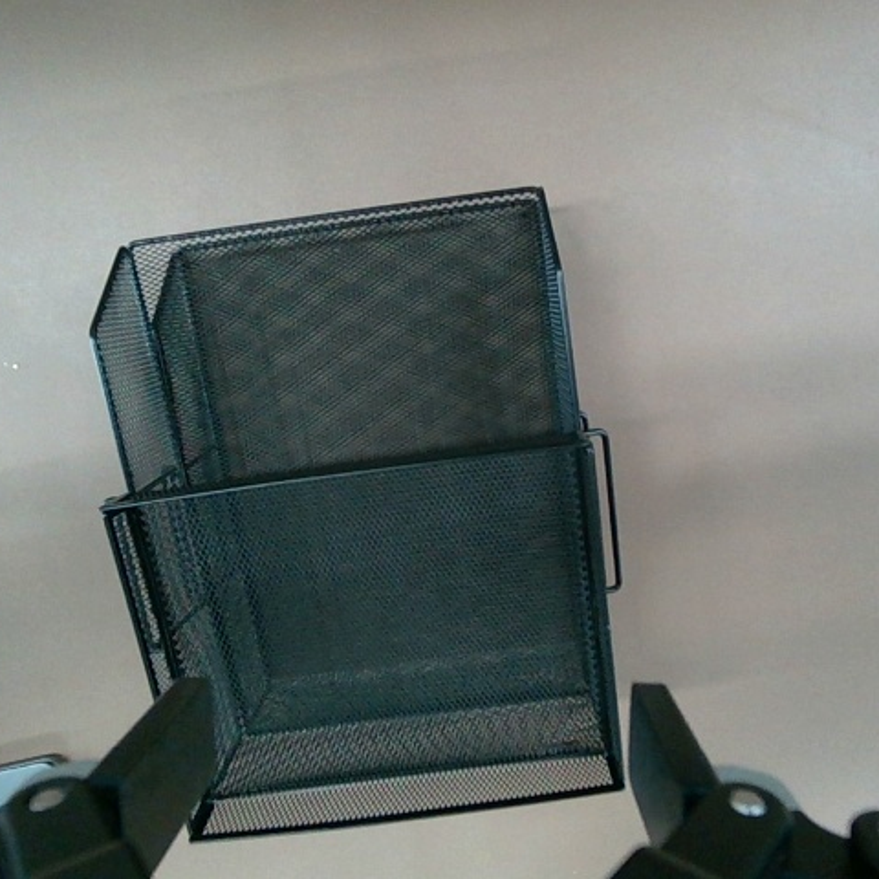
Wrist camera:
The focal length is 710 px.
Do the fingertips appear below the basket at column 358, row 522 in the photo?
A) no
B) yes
B
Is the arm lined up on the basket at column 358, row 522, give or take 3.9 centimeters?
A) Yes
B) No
B
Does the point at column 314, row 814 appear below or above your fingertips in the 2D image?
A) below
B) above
A
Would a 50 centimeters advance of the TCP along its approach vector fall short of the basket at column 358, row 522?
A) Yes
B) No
B
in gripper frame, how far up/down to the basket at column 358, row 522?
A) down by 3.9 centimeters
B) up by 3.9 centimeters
A
